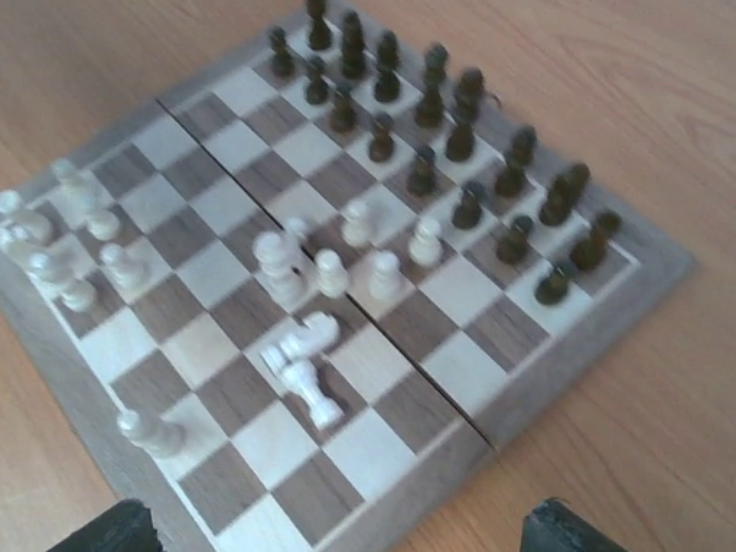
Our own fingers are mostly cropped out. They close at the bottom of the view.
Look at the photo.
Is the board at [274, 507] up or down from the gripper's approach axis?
Down
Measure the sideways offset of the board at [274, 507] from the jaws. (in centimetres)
2.8 cm to the left
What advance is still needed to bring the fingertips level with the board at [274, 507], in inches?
About 4.6 in
